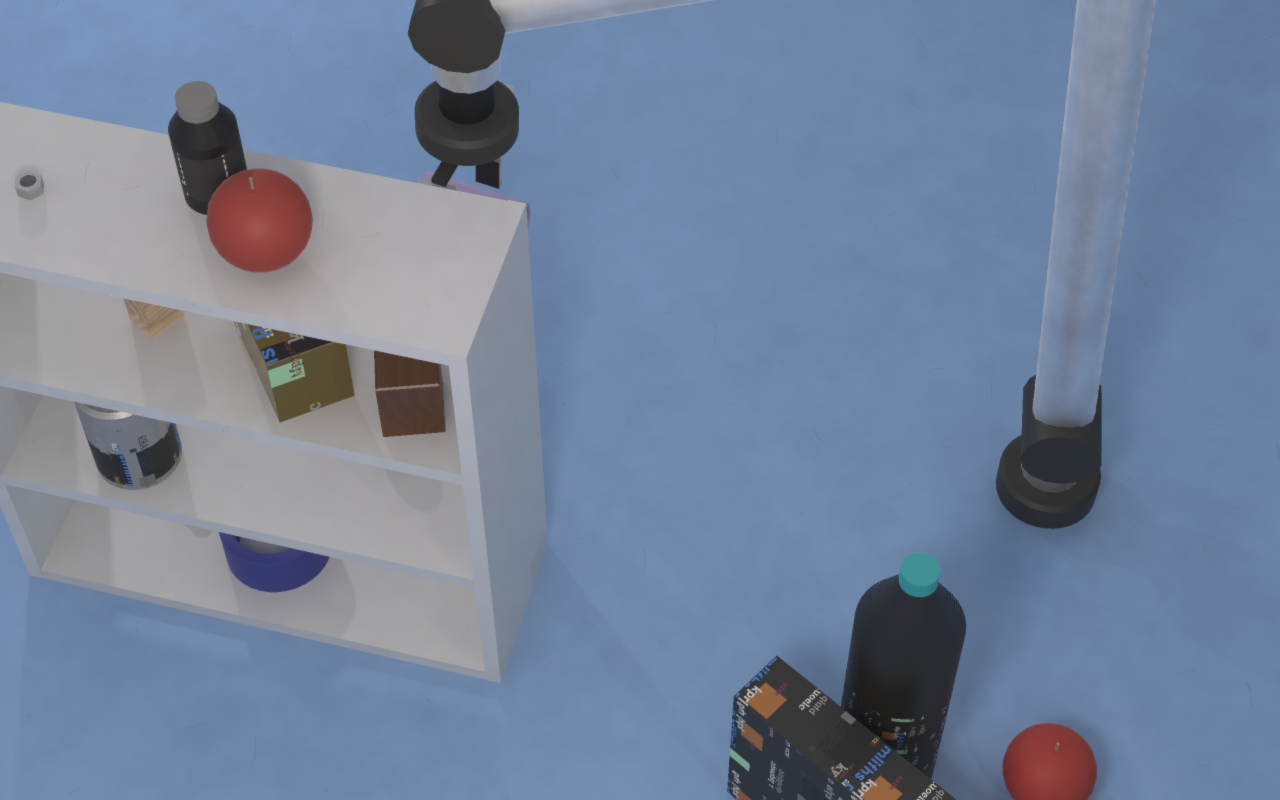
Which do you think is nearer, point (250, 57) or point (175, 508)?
point (175, 508)

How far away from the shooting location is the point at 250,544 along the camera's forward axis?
2016mm

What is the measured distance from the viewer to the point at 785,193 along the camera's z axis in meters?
2.295

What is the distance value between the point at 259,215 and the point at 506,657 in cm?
55.2

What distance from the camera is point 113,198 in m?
1.656

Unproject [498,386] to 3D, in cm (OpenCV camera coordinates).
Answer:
(-11.0, -1.0, 168.7)

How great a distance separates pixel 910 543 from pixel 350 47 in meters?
0.874

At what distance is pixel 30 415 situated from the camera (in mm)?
1910

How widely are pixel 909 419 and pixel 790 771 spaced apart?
18.96 inches

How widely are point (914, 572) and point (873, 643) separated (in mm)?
78

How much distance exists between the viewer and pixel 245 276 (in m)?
1.610

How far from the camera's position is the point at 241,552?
1954 mm

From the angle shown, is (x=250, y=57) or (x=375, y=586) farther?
(x=250, y=57)

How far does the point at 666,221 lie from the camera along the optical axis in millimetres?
2272

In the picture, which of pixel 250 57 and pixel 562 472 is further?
pixel 250 57

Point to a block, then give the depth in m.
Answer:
(408,395), 1.670 m

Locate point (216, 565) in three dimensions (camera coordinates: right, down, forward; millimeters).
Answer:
(-390, 152, 2002)

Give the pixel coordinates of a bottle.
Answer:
(905, 660)

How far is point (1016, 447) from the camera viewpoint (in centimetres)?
205.6
